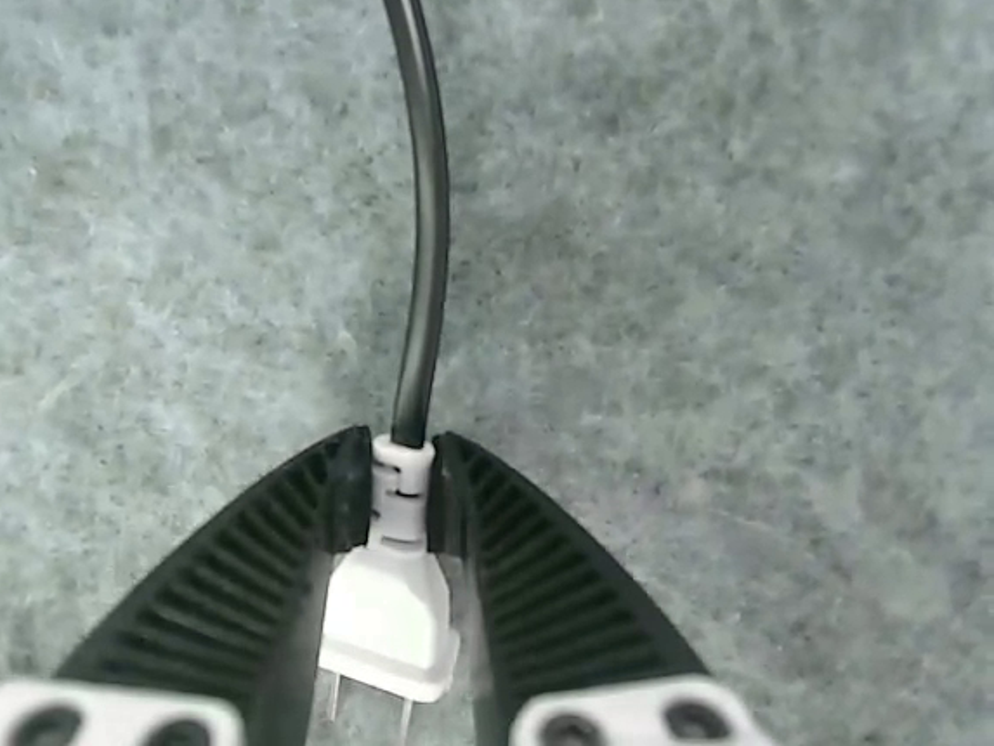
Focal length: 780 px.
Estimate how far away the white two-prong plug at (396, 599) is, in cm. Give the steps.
Real size ≈ 4.0 cm
Endpoints: (382, 689), (422, 446)
Size in the image = √((422 − 382)² + (689 − 446)²) = 246 px
Distance = focal length × real size / size in the image = 780 × 4.0 / 246 = 12.7 cm
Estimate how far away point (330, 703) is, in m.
0.14
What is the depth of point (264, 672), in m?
0.08
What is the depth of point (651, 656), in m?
0.08
